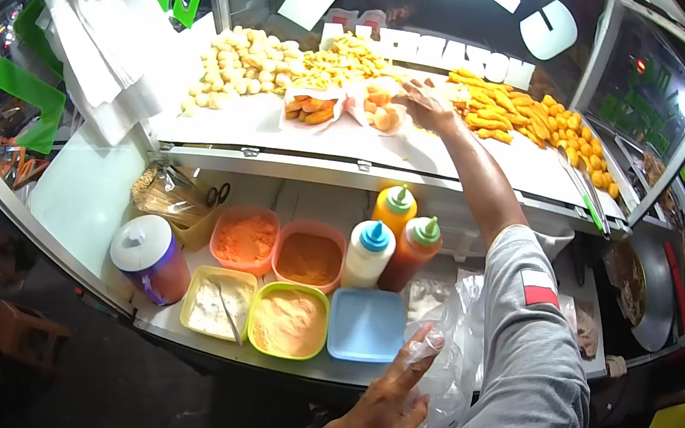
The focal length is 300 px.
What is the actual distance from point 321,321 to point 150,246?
1.073 feet

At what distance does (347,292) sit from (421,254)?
0.470 ft

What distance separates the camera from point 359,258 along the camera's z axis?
44.7 centimetres

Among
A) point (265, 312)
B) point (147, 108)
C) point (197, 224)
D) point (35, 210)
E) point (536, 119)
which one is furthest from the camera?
point (536, 119)

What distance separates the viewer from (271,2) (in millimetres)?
1063

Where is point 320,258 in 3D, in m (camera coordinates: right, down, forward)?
(-0.043, 0.088, 0.593)

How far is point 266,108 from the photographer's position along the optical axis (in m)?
0.63

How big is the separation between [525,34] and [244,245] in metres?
0.96

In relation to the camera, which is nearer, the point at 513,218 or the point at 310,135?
the point at 513,218

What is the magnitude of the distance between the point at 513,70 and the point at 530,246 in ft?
2.49

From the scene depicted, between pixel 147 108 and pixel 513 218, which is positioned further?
pixel 147 108

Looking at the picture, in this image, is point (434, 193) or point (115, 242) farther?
point (434, 193)

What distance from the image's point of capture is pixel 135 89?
1.171ft

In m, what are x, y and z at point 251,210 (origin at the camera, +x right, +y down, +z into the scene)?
(-0.215, -0.009, 0.693)

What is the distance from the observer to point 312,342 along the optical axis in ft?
1.58

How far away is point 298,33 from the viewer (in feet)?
2.83

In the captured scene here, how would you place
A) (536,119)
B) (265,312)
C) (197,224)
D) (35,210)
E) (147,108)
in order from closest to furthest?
(35,210), (147,108), (265,312), (197,224), (536,119)

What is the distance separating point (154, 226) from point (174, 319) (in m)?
0.20

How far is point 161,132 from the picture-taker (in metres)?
0.54

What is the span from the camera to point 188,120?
0.59m

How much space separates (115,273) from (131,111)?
307mm

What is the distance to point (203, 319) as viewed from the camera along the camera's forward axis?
0.49 meters

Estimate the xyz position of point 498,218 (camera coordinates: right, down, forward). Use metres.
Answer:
(0.192, 0.004, 0.332)
